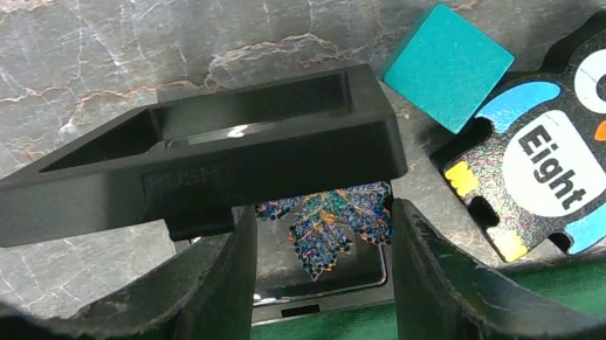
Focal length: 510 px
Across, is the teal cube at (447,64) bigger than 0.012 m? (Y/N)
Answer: Y
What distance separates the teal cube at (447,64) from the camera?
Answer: Approximately 12.9 cm.
